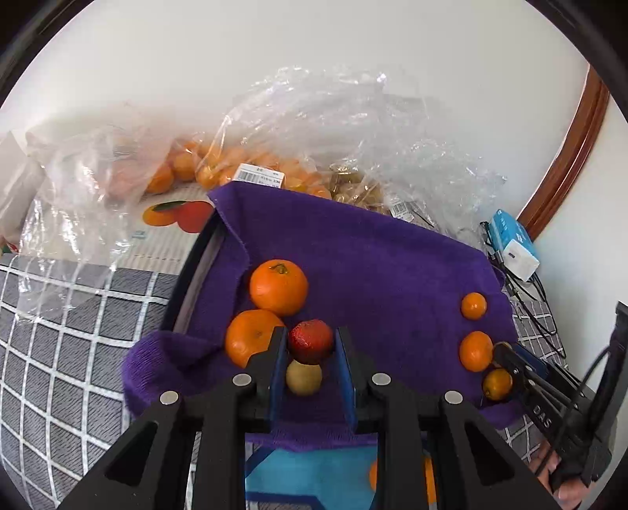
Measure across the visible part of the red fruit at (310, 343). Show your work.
Physical span ≈ 2.1 cm
Edge pixels: (310, 320), (310, 364)
Span in pixels = 364 − 320 = 44 px
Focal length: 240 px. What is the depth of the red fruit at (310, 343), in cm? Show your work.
Depth = focal length × physical span ÷ span in pixels = 240 × 2.1 ÷ 44 = 11.5 cm
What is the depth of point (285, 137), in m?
0.262
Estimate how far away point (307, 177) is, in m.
0.266
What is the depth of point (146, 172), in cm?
18.4
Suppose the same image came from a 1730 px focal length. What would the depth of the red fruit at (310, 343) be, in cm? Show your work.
Depth = focal length × physical span ÷ span in pixels = 1730 × 2.1 ÷ 44 = 82.6 cm
